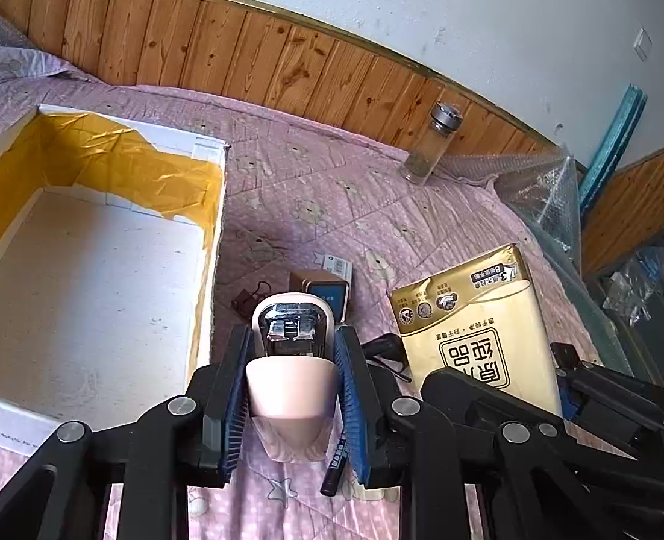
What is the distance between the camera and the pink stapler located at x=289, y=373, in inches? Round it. 4
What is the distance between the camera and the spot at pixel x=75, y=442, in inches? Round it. 2
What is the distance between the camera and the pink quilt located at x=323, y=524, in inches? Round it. 10
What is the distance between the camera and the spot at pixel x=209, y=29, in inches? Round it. 22
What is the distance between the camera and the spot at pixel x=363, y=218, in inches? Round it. 24
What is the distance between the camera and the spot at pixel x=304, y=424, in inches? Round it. 4
